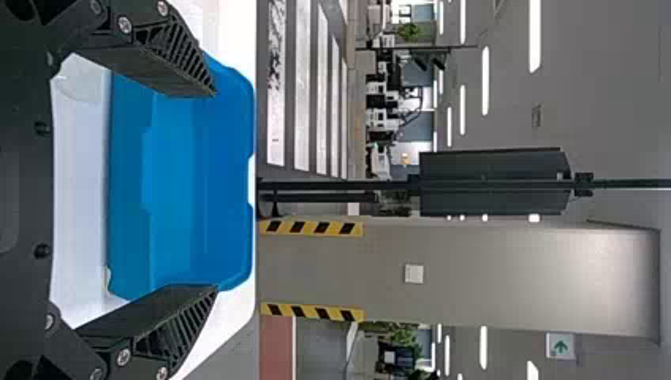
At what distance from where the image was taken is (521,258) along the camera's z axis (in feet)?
7.657

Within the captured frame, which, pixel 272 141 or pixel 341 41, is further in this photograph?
pixel 341 41

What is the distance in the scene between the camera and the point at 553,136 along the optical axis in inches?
148.24

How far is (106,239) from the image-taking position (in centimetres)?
37.2

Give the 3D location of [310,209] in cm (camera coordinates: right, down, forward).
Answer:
(-36.4, 26.1, 420.4)

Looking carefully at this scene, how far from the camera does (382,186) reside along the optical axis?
1750mm

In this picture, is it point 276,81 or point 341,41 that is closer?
point 276,81

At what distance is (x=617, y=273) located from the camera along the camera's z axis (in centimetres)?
221.6

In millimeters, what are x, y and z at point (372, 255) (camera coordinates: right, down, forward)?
(232, 491, 2511)

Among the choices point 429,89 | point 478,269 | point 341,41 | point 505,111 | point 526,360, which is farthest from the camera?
point 429,89

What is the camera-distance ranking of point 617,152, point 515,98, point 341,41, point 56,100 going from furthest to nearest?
1. point 341,41
2. point 515,98
3. point 617,152
4. point 56,100

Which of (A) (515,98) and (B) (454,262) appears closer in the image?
(B) (454,262)

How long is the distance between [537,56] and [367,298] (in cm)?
373.0

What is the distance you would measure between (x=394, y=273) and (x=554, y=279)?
3.493 feet

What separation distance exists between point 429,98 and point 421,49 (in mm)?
1288

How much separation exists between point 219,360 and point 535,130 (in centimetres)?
424.6

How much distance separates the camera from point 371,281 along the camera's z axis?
2511 mm

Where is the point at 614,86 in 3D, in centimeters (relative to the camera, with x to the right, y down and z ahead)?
(217.7, -81.2, 270.7)

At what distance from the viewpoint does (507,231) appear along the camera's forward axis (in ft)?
7.722

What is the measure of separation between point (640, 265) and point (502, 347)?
3.441 meters

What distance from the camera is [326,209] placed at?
16.898 feet

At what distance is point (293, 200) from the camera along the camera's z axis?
267.4 cm

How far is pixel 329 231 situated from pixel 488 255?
112.8 cm
